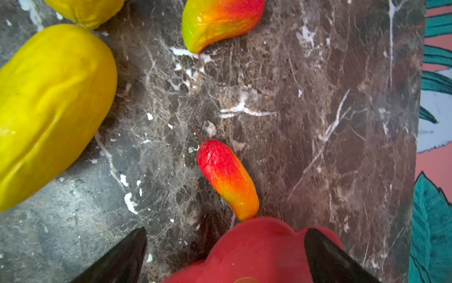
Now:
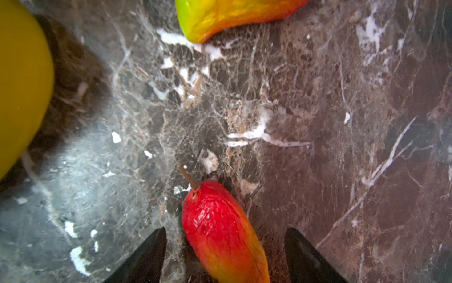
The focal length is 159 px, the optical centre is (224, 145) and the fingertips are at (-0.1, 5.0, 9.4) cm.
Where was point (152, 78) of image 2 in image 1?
[169, 77]
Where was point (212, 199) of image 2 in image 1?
[215, 144]
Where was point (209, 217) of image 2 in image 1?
[214, 154]
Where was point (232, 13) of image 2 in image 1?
[215, 34]
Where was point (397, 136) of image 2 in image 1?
[338, 104]
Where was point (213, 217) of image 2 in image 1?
[216, 154]
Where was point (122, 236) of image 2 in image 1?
[157, 184]
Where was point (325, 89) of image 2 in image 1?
[281, 75]
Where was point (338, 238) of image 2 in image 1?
[309, 182]
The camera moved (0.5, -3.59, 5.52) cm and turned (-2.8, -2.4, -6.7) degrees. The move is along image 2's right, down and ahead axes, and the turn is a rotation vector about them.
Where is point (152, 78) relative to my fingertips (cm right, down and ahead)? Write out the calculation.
Match in image 1: (169, 77)
Lens distortion: small
Without the rotation = (169, 77) rotated by (2.8, 2.4, 6.7) degrees = (184, 63)
Disparity in x = 184 − 152 = 32 px
Pixels from centre = 184 − 224 = -40 px
Depth = (focal length × move right − pixels from centre × move ahead) / disparity = (159 × 0.5 − (-40) × 5.52) / 32 = (79.5 − (-220.8)) / 32 = 300.3 / 32 = 9.4 cm
Right of the camera ≈ -4.3 cm
Down from the camera ≈ -3.7 cm
From the fingertips = (right, down, depth) − fingertips = (-4.3, -3.7, 9.4) − (-0.1, 5.0, 9.4) = (-4.2, -8.7, 0.0) cm
Would closing now pinch that exact spot? no
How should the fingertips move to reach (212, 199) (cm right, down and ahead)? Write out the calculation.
Match in image 1: (215, 144)
Lens distortion: small
Without the rotation = (215, 144) rotated by (2.8, 2.4, 6.7) degrees = (222, 136)
Disparity in y = 136 − 199 = -63 px
Pixels from centre = 136 − 145 = -9 px
Depth = (focal length × move down − pixels from centre × move ahead) / disparity = (159 × (-3.59) − (-9) × 5.52) / (-63) = (-570.81 − (-49.68)) / (-63) = -521.13 / (-63) = 8.3 cm
Right of the camera ≈ -0.7 cm
Down from the camera ≈ 2.6 cm
From the fingertips = (right, down, depth) − fingertips = (-0.7, 2.6, 8.3) − (-0.1, 5.0, 9.4) = (-0.6, -2.4, -1.1) cm
Would closing now pinch that exact spot? no
